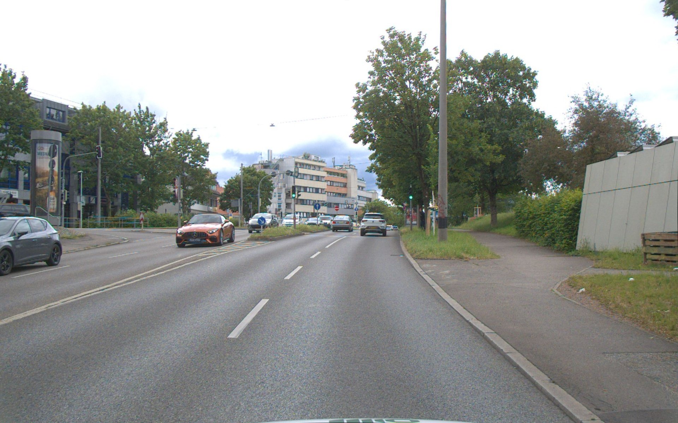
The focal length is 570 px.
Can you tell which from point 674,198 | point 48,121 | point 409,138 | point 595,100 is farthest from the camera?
point 48,121

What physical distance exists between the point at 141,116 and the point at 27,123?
19045 millimetres

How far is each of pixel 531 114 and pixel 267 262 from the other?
28.9 m

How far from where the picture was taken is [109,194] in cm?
6487

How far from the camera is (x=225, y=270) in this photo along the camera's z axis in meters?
14.3

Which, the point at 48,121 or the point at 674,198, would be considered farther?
the point at 48,121

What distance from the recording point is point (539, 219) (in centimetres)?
2623

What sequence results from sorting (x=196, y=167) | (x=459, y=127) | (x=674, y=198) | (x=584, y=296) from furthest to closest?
(x=196, y=167) → (x=459, y=127) → (x=674, y=198) → (x=584, y=296)

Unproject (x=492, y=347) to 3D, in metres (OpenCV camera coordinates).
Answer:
(1.71, 1.54, 6.60)

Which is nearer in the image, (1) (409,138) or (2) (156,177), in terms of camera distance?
(1) (409,138)

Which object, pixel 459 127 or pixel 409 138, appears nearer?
pixel 409 138

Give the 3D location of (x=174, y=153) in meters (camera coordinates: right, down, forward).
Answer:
(-23.15, -7.08, 77.52)

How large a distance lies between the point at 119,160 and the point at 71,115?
10.4 meters

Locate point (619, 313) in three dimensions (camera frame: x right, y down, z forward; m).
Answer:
(3.95, 1.44, 8.17)

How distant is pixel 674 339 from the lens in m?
6.52

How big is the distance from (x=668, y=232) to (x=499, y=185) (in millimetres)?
28904

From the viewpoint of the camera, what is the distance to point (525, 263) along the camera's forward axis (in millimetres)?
16311

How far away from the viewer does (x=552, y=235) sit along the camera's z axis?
2377 cm

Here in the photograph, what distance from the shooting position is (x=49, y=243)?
1622cm

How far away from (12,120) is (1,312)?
4868 cm

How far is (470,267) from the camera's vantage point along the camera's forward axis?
15793mm

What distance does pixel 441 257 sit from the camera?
18.3m

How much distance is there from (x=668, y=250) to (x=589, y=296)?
5389 mm
